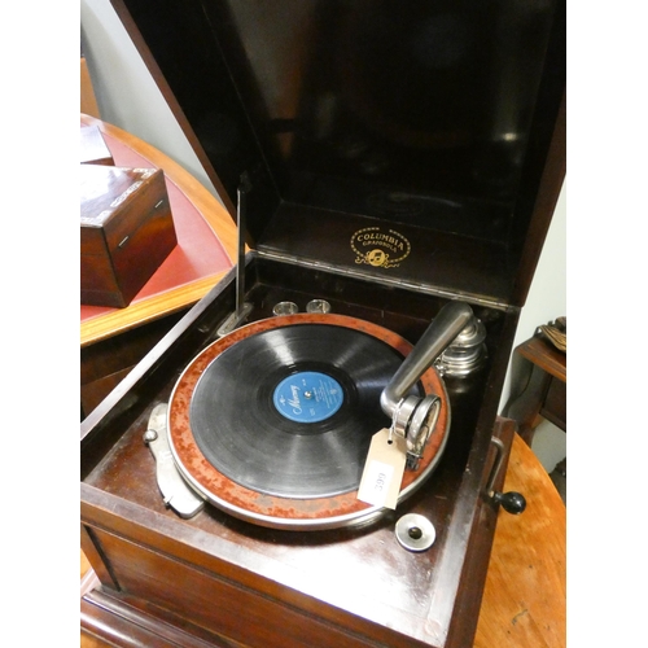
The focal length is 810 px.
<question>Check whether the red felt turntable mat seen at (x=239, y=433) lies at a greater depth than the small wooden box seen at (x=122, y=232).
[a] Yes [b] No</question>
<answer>b</answer>
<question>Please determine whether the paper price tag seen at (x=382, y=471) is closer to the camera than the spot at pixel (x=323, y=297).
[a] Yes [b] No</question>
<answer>a</answer>
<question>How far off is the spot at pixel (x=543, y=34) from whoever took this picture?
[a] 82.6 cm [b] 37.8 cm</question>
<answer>a</answer>
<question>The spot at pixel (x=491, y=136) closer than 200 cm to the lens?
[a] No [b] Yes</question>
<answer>b</answer>
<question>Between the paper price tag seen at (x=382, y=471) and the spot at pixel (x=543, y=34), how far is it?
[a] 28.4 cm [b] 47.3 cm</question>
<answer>b</answer>
